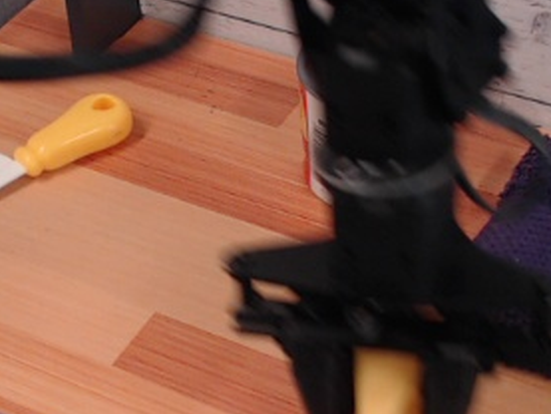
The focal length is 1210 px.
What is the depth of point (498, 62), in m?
0.33
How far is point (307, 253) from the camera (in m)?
0.37
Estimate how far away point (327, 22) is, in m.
0.33
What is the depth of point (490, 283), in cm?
35.4
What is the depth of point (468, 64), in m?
0.31
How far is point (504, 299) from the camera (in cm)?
34.8
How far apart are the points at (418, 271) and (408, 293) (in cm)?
0.9
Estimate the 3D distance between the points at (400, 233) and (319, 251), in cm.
4.3
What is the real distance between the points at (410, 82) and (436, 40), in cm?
1.5
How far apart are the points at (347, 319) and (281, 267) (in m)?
0.03
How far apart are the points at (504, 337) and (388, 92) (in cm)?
9.2
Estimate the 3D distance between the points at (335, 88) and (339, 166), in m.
0.02
